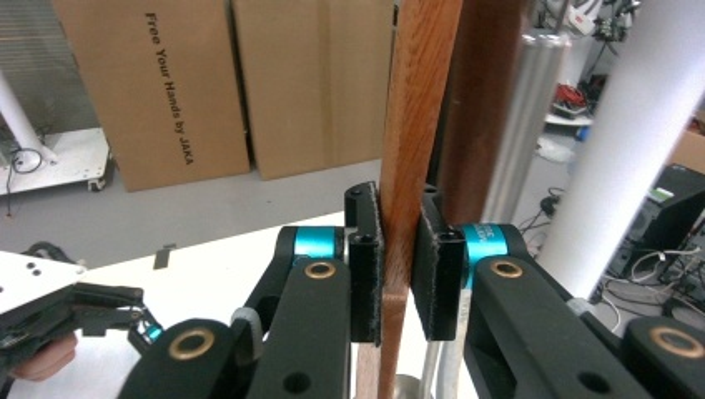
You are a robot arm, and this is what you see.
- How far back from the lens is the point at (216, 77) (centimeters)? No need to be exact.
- 169 cm
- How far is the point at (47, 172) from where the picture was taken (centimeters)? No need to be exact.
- 181 cm
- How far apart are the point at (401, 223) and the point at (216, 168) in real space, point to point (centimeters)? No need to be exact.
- 199 cm
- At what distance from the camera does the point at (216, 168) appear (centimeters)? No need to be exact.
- 193 cm
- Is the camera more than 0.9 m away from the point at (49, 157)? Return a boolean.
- true
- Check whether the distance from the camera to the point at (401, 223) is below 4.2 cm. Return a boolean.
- false
